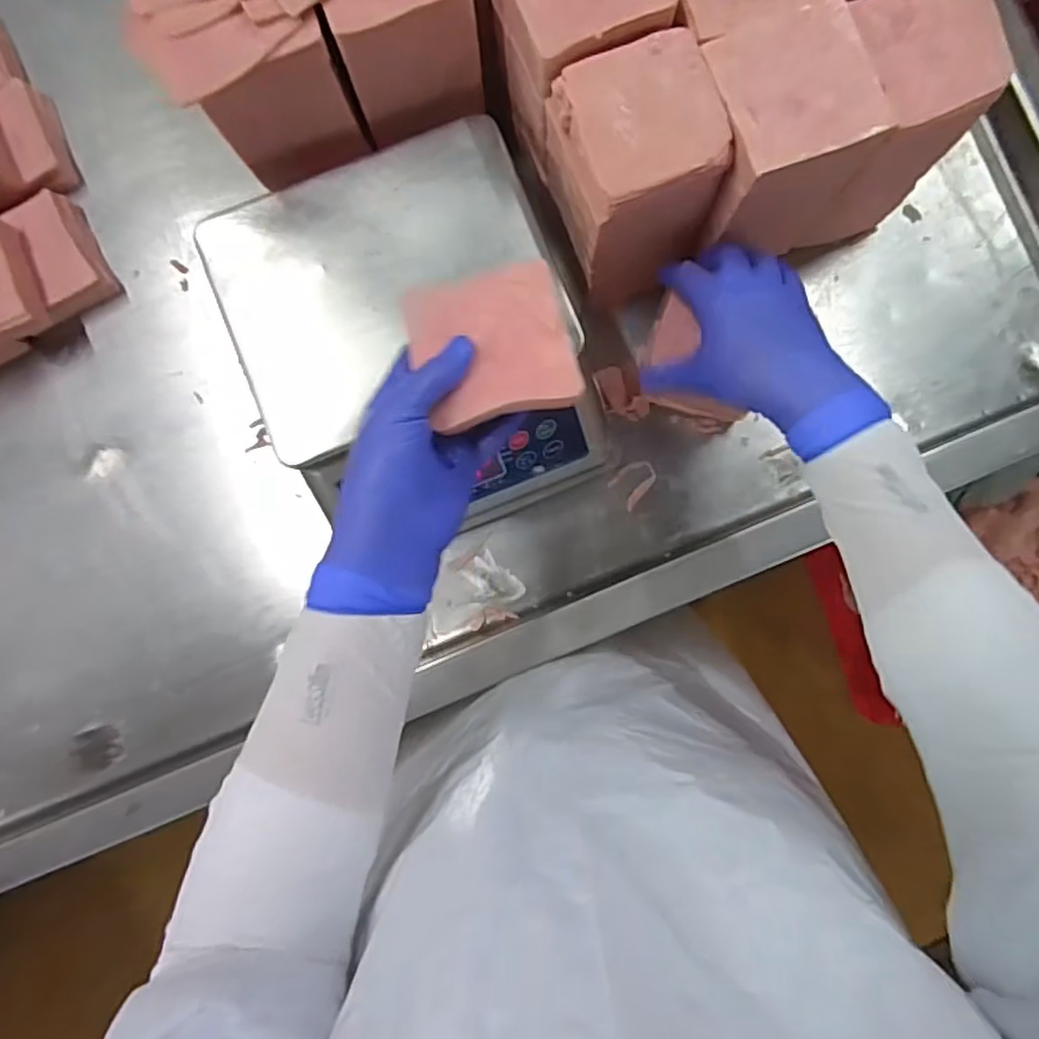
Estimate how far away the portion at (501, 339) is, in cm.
38.4
